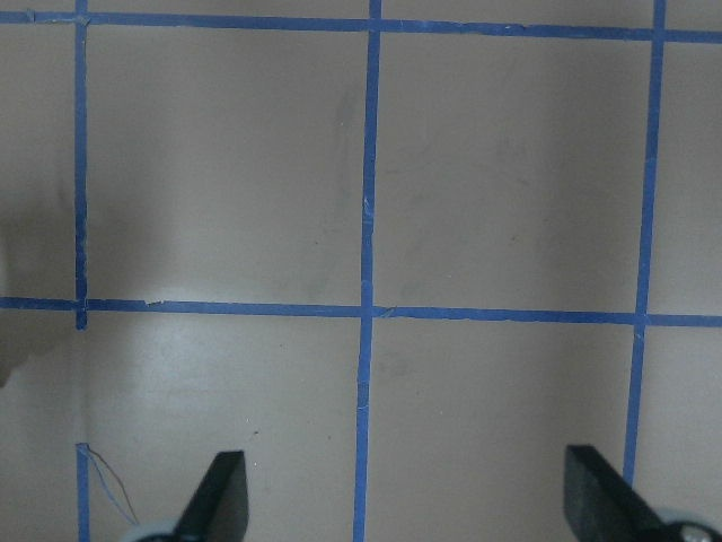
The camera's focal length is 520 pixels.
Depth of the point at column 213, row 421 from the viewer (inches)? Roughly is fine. 18
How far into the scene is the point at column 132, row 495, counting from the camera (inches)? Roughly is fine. 18
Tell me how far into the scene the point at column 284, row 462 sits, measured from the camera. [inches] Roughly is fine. 18
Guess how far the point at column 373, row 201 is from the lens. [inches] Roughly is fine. 18
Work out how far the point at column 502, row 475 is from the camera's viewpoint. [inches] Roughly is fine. 18
